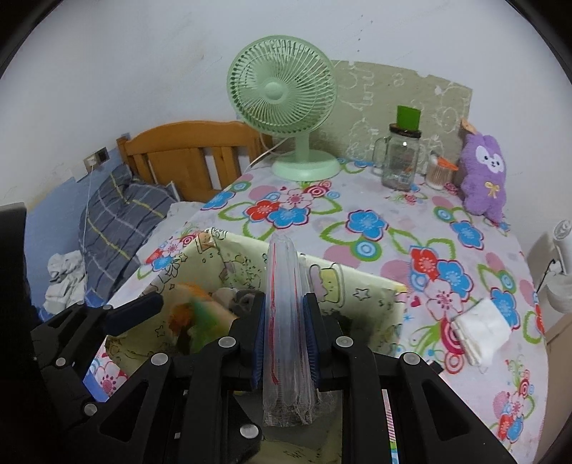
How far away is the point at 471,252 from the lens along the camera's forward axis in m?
0.286

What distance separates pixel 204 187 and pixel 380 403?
0.944 m

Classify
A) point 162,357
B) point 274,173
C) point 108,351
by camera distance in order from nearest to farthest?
point 162,357
point 108,351
point 274,173

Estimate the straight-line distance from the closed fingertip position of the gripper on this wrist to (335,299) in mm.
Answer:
72

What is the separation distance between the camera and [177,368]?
0.216 ft

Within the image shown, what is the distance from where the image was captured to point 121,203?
0.812m

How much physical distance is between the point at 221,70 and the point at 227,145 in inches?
10.66

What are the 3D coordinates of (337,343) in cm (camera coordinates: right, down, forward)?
(2.1, 3.9, 7.8)

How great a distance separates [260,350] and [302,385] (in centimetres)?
3.0

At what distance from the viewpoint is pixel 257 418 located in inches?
6.08

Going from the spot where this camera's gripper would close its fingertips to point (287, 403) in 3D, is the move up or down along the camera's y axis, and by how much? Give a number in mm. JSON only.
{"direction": "down", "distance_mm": 37}

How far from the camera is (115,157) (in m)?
0.932

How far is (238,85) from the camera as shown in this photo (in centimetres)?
34.1

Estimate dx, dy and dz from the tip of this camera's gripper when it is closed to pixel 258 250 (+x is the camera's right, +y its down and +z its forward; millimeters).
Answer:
(-24, -31, 67)

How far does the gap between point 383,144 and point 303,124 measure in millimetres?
258

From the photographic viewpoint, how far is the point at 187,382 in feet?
0.211

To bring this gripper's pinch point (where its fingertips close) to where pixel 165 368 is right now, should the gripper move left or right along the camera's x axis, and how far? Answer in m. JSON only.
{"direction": "left", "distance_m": 0.043}

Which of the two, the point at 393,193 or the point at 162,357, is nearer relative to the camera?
the point at 162,357

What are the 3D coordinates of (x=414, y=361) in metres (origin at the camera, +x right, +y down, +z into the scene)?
(0.048, 0.043, 0.063)

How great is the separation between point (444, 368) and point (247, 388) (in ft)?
0.773

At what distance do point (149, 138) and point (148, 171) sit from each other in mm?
227

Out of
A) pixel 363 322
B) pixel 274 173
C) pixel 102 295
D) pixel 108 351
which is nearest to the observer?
pixel 108 351

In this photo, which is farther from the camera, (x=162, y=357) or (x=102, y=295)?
(x=102, y=295)

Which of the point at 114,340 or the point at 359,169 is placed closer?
the point at 114,340

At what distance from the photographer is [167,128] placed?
71.7cm

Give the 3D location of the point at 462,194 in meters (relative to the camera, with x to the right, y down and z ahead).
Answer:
(0.435, -0.122, 0.397)

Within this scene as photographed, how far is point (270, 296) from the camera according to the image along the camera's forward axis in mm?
111
